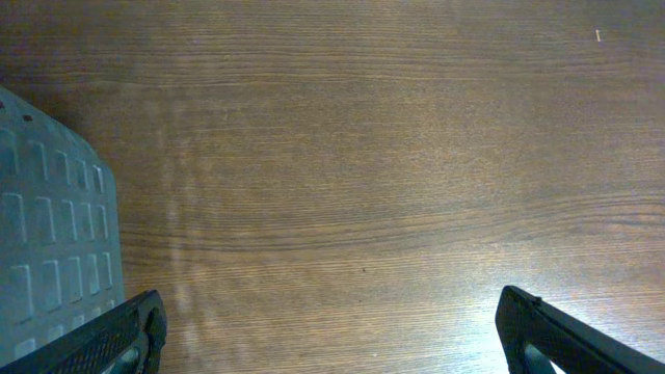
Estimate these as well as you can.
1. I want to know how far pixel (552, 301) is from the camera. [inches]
13.2 inches
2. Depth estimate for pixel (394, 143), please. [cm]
34.0 centimetres
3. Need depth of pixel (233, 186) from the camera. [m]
0.321 metres
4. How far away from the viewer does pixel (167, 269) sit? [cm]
30.7 centimetres
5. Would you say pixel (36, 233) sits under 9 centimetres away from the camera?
no
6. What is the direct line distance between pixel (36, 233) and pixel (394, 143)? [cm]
28.5 centimetres
